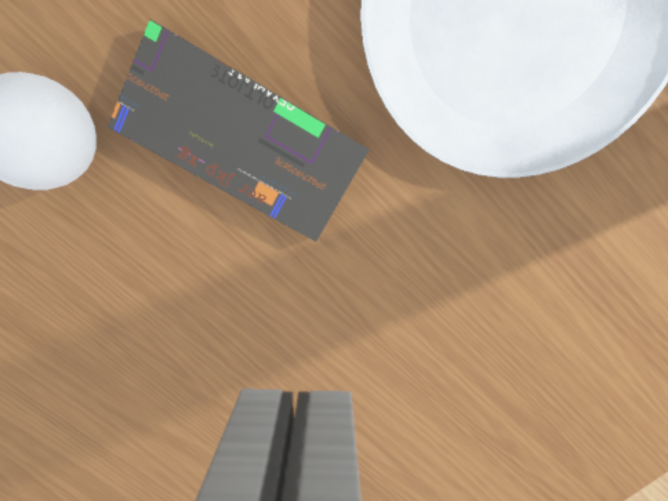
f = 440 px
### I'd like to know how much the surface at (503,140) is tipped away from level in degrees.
23

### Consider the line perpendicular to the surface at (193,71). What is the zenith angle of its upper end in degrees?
0

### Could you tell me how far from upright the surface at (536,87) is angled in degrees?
90

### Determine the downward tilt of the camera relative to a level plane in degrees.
74

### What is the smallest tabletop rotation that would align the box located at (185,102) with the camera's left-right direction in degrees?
30

